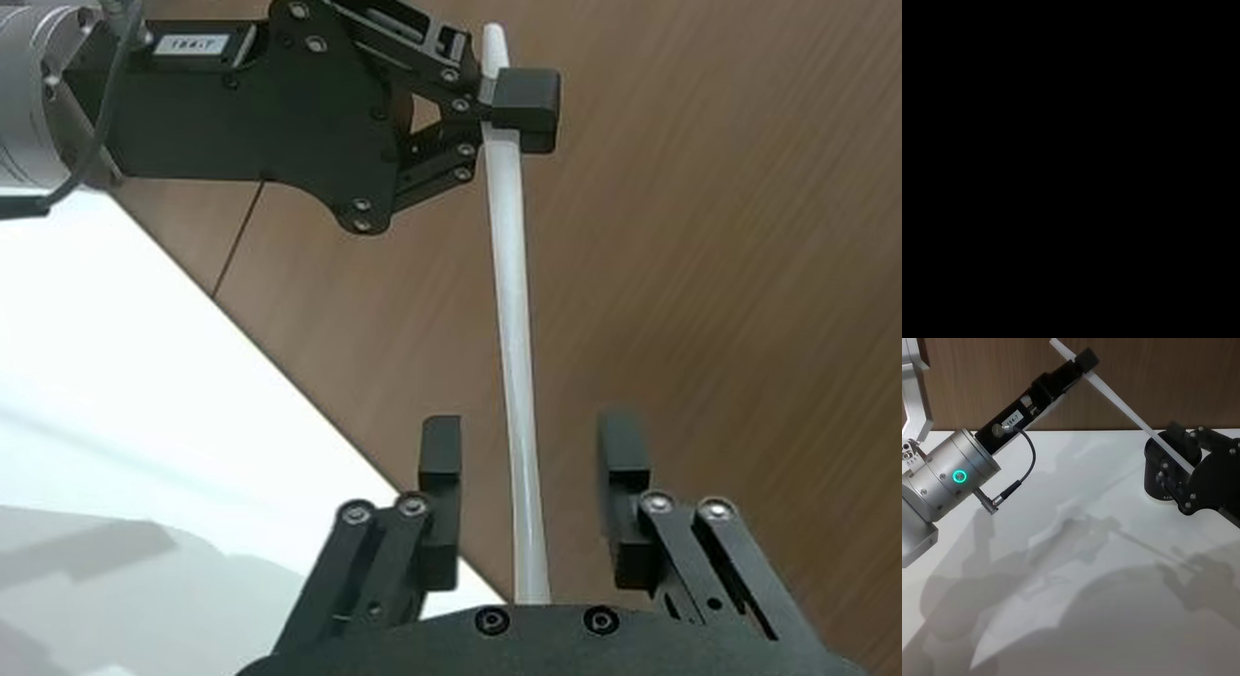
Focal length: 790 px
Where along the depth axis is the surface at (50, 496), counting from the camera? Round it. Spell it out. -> Eighteen inches.
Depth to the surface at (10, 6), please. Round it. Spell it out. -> Eleven inches.
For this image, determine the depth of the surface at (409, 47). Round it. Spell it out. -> Nine inches.
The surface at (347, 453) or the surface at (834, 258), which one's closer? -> The surface at (834, 258).
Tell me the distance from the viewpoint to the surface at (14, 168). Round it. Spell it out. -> Ten inches.
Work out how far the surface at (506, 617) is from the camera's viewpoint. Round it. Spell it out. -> Five inches.
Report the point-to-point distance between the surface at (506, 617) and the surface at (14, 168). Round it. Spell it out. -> Nine inches.
